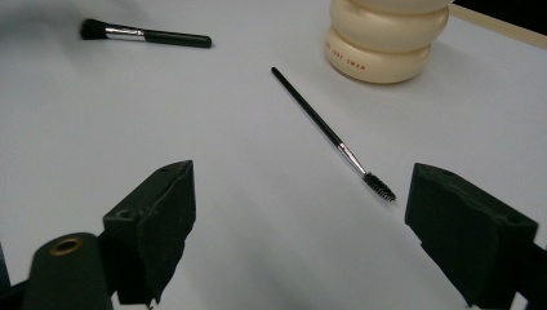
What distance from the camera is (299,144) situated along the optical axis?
21.7cm

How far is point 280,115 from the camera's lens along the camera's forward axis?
9.36 inches

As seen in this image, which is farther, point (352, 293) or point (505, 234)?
point (352, 293)

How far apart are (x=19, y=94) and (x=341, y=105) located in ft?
0.960

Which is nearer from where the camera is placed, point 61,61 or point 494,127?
point 494,127

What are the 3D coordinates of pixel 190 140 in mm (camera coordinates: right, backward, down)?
(-65, -220, -12)

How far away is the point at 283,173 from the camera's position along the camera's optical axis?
0.654 feet

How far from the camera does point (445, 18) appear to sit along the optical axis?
23.0 cm

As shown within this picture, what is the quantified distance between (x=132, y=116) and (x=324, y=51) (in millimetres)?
203

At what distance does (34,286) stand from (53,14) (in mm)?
437

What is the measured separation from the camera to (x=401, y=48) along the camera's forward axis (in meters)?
0.233

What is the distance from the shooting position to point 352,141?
219 mm

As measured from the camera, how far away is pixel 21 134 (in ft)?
0.735

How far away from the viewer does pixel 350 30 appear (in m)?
0.238

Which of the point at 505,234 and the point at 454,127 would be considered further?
the point at 454,127

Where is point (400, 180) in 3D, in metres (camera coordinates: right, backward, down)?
(0.089, -0.196, 0.018)

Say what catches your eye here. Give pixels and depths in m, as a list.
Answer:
- thin black brush (332, 134): 0.218 m

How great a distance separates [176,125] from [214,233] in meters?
0.103
